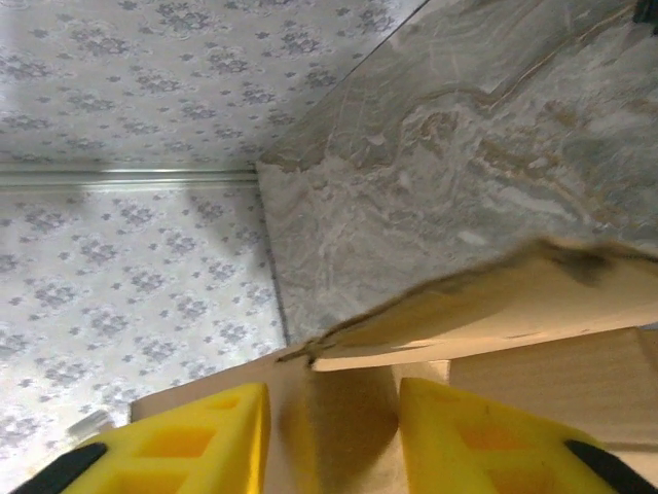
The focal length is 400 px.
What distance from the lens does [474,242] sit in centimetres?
40.9

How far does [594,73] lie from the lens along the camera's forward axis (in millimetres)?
305

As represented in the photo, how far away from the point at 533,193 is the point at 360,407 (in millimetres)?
327

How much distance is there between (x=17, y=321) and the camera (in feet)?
1.851

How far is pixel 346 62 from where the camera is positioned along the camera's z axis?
19.90 inches

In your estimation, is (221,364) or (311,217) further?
(221,364)

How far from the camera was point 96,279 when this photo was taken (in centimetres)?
62.9

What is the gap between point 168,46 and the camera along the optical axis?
16.14 inches

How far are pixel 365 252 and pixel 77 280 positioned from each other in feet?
1.460

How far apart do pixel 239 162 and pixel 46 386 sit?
1.551 ft

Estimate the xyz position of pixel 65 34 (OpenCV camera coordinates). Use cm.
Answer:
(-24.3, -19.5, 36.4)

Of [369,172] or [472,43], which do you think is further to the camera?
[369,172]

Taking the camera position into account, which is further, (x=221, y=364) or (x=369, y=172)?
(x=221, y=364)

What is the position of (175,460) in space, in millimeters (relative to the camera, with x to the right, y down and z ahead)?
(-23, 32, 60)

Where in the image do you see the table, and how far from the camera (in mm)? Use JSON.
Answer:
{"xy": [463, 153], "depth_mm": 408}

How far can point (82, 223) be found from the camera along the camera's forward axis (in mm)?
634

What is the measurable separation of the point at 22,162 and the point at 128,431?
26.60 inches

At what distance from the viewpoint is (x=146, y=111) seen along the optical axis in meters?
0.522
